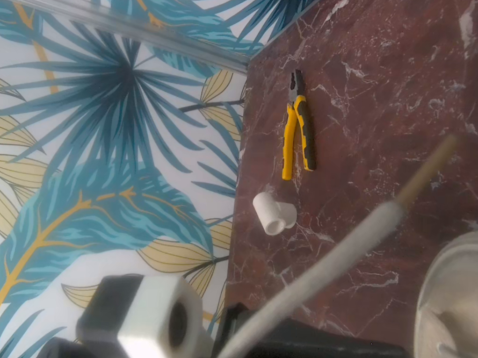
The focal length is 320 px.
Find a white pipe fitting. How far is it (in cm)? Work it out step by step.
Location: (275, 213)
Edge pixels: (267, 192), (284, 228)
Size in the image = sqrt((284 - 267)^2 + (228 - 192)^2) = 40 px
Actual size: about 6.0 cm
Distance = focal length * actual size / size in the image = 320 * 6.0 / 40 = 48.0 cm
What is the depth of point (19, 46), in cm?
61.7
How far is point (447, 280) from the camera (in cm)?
24.6
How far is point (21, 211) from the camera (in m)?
0.606
